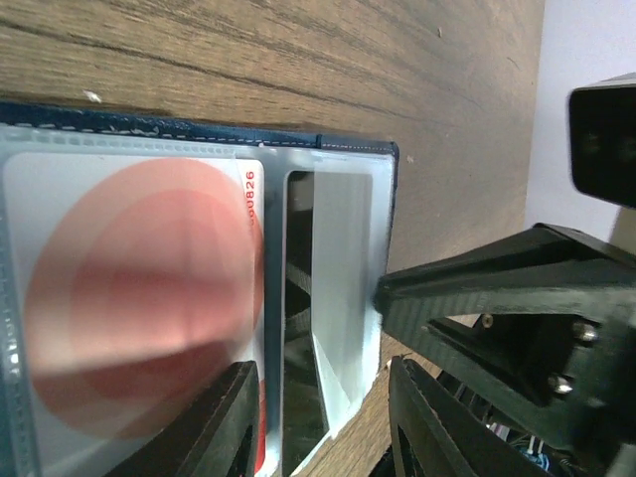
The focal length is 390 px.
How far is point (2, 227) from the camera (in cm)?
5.7
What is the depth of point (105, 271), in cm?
6.8
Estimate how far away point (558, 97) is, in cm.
58.9
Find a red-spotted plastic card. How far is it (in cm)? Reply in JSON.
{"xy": [137, 248], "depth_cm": 7.2}
